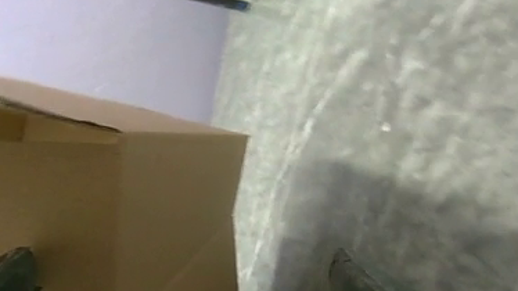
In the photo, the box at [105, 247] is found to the left of the gripper.
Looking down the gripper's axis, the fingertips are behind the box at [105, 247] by 1.5 cm.
